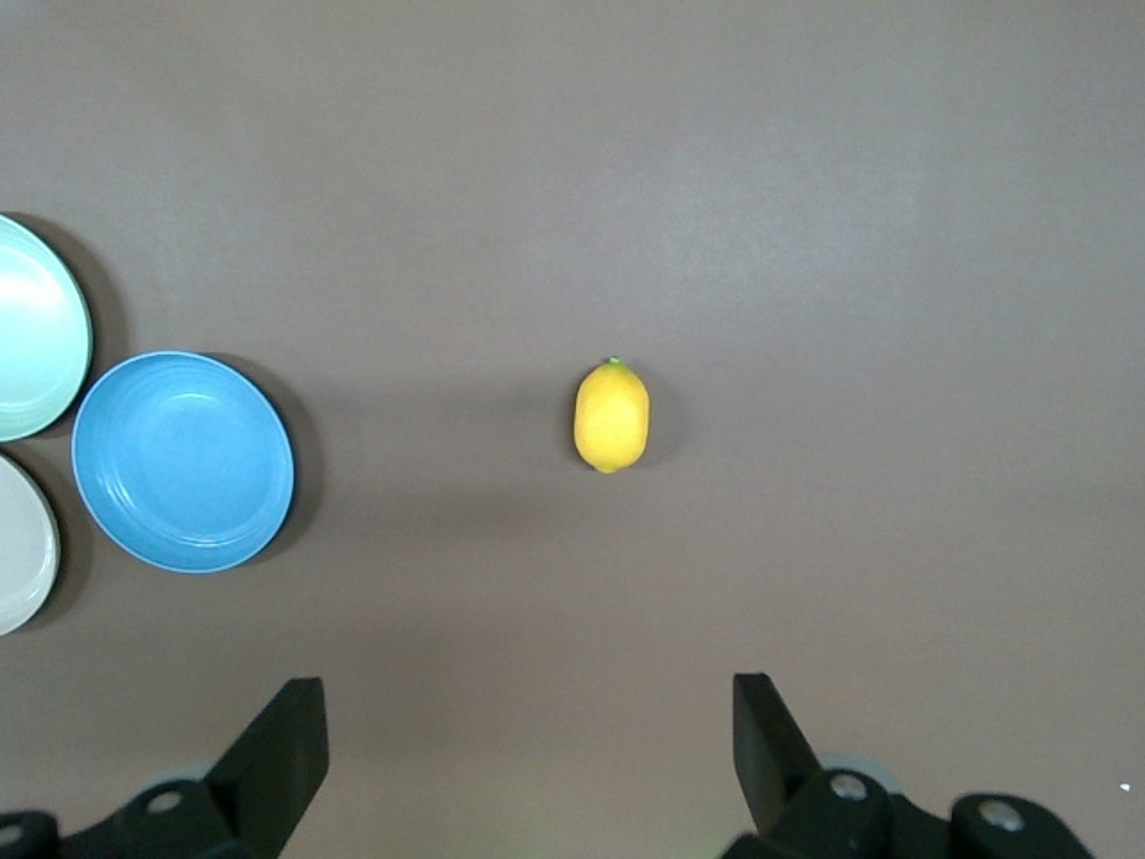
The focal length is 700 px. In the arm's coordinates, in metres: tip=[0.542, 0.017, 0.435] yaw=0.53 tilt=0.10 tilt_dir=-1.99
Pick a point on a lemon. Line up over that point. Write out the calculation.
Lemon: at (610, 425)
Where the gripper would land: (595, 426)
Offset right in the picture ≈ 0.012 m
Offset up in the picture ≈ 0.001 m
Picture right, in the arm's axes = (cos(yaw), sin(yaw)) = (cos(0.53), sin(0.53)) = (0.863, 0.506)
Picture up, in the arm's axes = (-sin(yaw), cos(yaw)) = (-0.506, 0.863)
Move = offset right × picture right + offset up × picture up = 0.012 × (0.863, 0.506) + 0.001 × (-0.506, 0.863) = (0.010, 0.007) m
Goal = tip + move = (0.542, 0.017) + (0.010, 0.007) = (0.552, 0.024) m
Length of the move = √(0.010² + 0.007²) = 0.012 m
Lined up before the move (within 0.02 m)? 0.012 < 0.02, so yes
